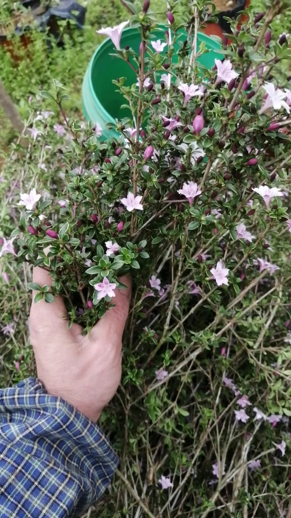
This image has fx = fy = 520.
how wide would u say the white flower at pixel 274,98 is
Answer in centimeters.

3.0 cm

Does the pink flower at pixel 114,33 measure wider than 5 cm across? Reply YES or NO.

NO

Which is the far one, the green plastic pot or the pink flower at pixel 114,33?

The green plastic pot

